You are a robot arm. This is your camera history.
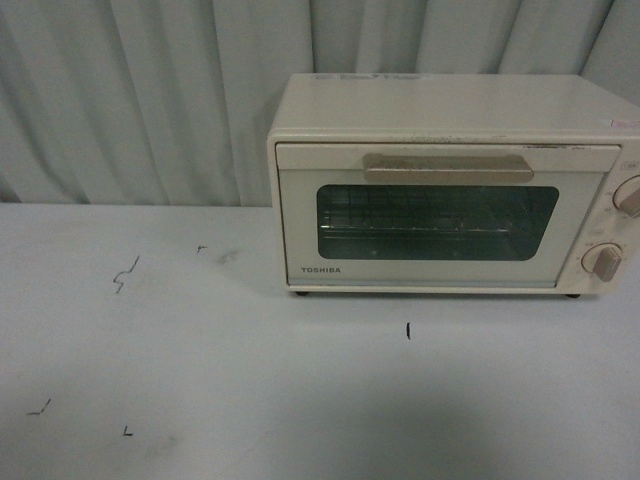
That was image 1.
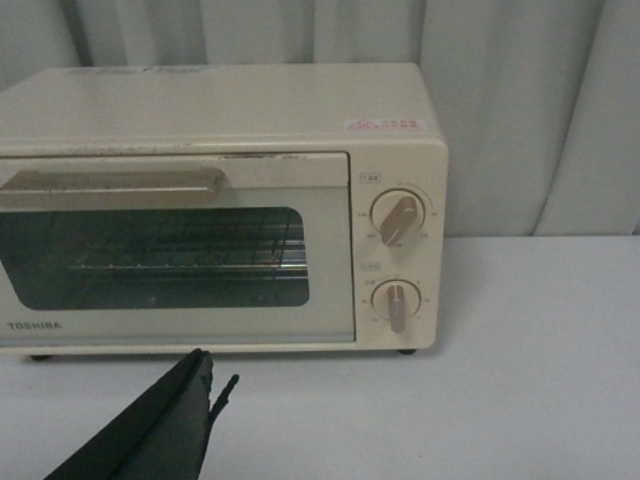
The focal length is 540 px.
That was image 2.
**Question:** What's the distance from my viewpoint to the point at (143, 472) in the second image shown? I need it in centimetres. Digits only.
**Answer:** 7.7

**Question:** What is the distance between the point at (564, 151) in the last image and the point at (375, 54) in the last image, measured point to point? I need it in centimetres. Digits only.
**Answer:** 22.0

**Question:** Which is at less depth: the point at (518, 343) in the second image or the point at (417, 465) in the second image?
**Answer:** point at (417, 465) in the second image

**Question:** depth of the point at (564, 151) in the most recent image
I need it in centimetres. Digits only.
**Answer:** 53.7

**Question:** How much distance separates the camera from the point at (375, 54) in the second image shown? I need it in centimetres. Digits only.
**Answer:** 50.4

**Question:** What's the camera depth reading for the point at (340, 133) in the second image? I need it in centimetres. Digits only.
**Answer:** 35.0

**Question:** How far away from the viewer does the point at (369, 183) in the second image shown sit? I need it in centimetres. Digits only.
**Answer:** 35.0

